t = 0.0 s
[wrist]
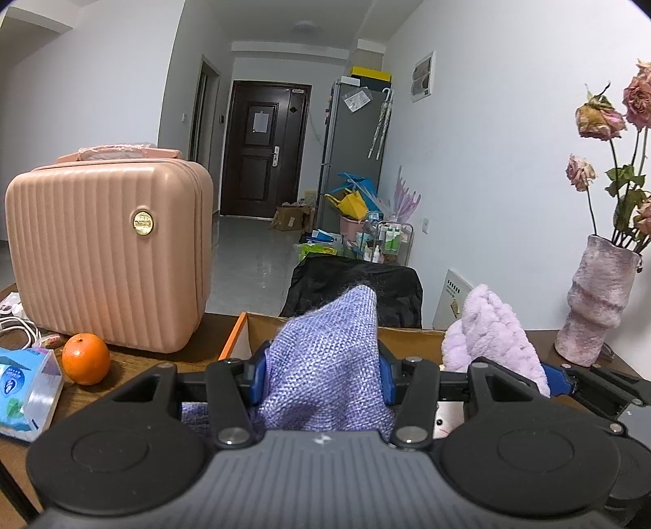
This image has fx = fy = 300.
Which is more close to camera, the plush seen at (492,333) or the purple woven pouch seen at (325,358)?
The purple woven pouch

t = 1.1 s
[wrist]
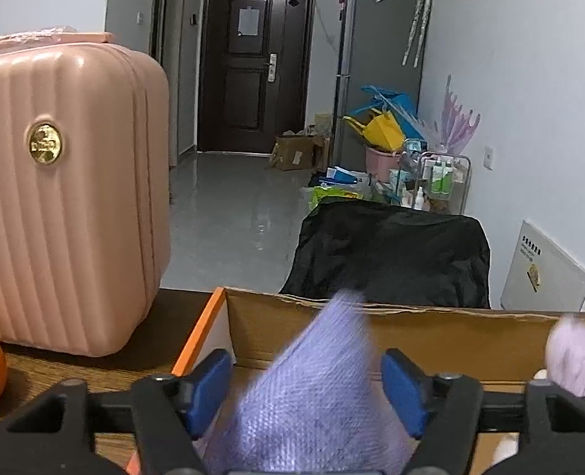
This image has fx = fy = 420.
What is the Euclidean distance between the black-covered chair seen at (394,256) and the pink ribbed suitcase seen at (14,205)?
Roughly 94.4 centimeters

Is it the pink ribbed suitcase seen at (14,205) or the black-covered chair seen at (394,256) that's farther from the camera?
The black-covered chair

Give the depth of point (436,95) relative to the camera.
Roughly 226.2 centimeters

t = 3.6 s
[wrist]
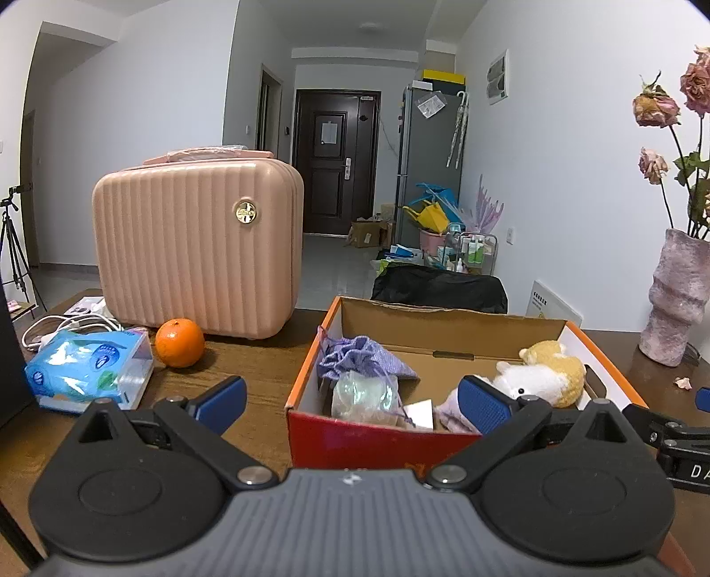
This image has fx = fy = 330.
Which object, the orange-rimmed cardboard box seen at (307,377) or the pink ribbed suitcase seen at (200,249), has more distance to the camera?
The pink ribbed suitcase

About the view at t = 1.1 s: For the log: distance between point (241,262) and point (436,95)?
Roughly 148.0 centimeters

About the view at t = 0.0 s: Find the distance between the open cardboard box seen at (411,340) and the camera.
Roughly 36.5 centimeters

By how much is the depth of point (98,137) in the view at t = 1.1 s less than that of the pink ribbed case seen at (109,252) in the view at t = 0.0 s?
4.5 centimeters

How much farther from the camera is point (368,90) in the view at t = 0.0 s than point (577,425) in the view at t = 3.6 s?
239.3 centimeters

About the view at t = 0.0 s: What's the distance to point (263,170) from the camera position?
Roughly 433.4 centimeters

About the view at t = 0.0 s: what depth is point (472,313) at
Roughly 19.2 centimeters

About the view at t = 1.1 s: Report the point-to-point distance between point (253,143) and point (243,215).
Roughly 193.5 centimeters

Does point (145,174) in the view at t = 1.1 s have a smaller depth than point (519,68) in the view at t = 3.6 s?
Yes

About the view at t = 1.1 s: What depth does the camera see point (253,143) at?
Roughly 457.9 centimeters

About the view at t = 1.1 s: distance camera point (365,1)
Roughly 239.6 centimeters

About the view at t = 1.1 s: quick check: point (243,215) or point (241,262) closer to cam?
Point (241,262)

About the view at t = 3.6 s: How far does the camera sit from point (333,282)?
Roughly 298.8 centimeters

